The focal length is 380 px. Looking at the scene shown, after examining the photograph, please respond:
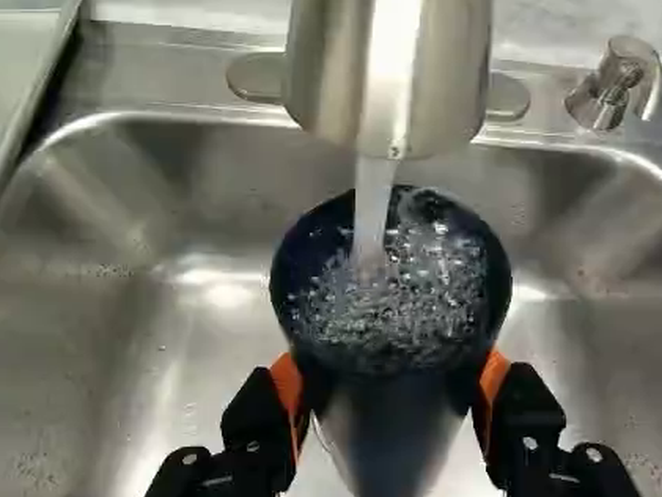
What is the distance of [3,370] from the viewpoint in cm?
28.4

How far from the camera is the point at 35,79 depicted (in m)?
0.316

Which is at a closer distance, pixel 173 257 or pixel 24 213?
pixel 24 213

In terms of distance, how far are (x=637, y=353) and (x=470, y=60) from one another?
15.03 inches

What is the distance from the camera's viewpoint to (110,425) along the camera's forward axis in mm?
375

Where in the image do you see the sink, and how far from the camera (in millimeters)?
(154, 360), 423 millimeters

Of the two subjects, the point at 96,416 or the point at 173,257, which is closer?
the point at 96,416

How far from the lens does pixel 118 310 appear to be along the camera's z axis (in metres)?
0.399

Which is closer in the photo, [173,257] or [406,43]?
[406,43]

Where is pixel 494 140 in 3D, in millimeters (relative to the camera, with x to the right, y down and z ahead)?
(140, -92, 312)

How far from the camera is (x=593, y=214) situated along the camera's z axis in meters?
0.340

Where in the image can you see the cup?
[392,397]

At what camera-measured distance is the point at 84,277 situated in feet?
1.160

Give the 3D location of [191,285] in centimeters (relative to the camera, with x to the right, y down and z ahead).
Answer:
(-15.9, 4.4, 46.1)

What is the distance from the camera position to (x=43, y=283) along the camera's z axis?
31.1 centimetres

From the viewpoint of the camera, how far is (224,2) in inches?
14.58

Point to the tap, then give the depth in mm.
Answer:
[397,29], 80 mm

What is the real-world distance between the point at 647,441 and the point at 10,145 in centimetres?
55.4

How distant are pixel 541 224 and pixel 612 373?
6.87 inches

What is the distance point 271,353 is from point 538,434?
1.169ft
